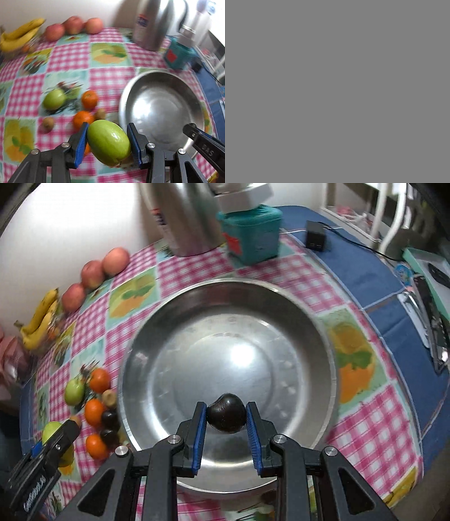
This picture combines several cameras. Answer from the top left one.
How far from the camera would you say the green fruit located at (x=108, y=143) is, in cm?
8.3
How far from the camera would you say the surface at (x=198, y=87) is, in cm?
29.5
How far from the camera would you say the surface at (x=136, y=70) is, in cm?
28.7
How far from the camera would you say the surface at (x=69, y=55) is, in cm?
29.1
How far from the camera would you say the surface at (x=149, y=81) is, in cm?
25.3
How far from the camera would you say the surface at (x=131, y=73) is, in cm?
28.0
